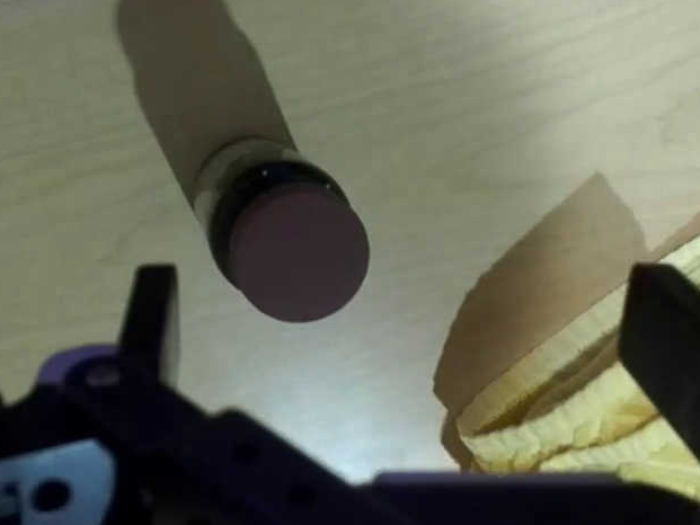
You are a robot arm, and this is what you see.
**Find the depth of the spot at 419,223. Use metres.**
It's about 0.343 m away.

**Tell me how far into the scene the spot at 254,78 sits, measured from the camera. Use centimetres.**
Depth: 30.9 cm.

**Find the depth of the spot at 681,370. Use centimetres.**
About 15.0 cm.

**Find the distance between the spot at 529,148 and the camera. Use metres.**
I'd say 0.348 m.

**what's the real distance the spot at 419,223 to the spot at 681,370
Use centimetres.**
They're about 19.9 cm apart.

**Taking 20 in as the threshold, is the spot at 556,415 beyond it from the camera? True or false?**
false

